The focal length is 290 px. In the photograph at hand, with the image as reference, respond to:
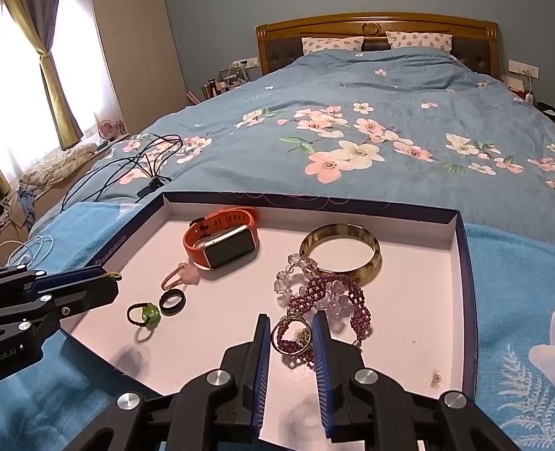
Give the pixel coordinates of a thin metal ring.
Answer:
(274, 334)

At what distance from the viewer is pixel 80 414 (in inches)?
5.47

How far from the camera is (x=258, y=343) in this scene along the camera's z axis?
0.093 m

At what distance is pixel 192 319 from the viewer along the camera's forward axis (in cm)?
19.9

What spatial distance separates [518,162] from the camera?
48.9 centimetres

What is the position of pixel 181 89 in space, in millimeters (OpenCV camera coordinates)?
(-978, -1391, 2639)

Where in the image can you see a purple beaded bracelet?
[336, 298]

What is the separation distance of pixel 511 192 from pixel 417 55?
1456 mm

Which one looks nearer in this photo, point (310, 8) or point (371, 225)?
point (371, 225)

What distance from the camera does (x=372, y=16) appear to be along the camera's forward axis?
1.597 metres

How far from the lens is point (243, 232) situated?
0.771ft

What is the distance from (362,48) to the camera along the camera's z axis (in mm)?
1689

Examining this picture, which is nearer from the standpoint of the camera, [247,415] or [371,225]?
[247,415]

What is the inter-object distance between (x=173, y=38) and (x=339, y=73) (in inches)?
81.35

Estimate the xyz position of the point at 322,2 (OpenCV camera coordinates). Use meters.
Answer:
(0.309, -1.685, 1.713)

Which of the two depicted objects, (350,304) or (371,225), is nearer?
(350,304)

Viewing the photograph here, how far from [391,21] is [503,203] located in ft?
6.106

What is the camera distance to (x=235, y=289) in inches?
8.49

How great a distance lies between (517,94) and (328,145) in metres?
1.917
